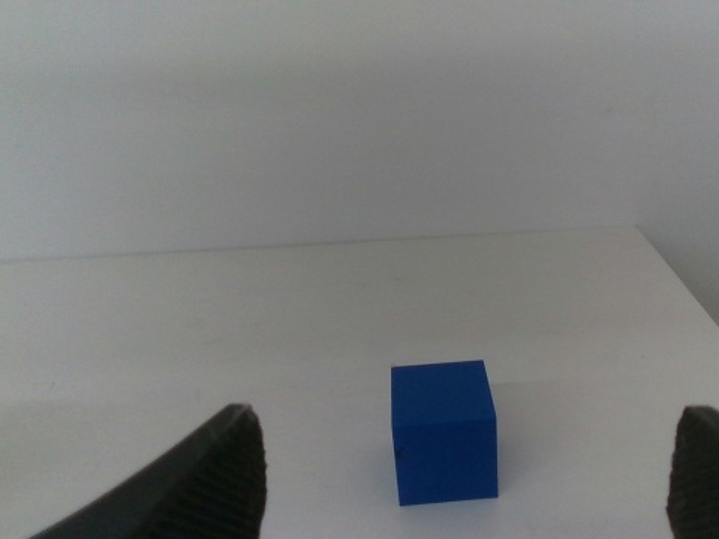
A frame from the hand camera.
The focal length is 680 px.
Find: distance between gripper tips and the blue cube. Reply in plain English.
About 8.2 in.
